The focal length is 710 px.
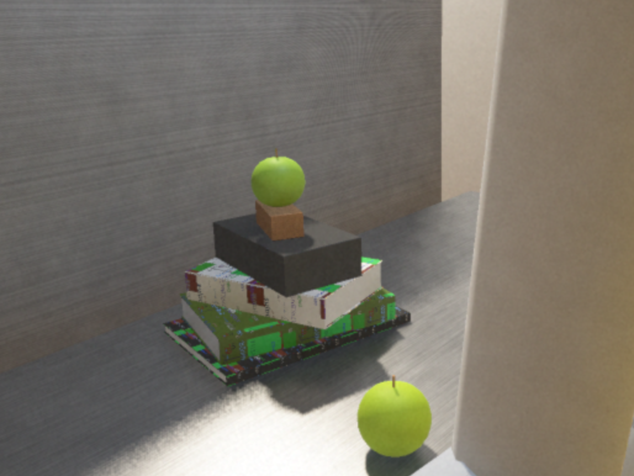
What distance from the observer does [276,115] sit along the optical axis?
110.8 cm

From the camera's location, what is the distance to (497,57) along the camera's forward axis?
24.5cm

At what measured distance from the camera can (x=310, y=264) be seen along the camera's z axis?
742mm

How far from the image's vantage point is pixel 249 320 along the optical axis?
0.772 metres

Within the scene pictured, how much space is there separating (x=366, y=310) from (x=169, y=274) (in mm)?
336

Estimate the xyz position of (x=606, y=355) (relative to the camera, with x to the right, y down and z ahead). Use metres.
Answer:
(0.102, 0.041, 0.244)

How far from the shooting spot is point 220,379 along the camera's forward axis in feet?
2.409

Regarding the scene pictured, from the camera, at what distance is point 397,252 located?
1090 mm

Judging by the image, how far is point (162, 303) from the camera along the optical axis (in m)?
1.011

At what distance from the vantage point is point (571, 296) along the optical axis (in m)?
0.236

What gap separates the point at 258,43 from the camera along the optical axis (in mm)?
1054

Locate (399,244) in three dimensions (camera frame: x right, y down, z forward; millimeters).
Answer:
(132, 11, 1124)

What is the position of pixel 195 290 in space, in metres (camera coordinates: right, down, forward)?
(-0.138, 0.059, 0.827)
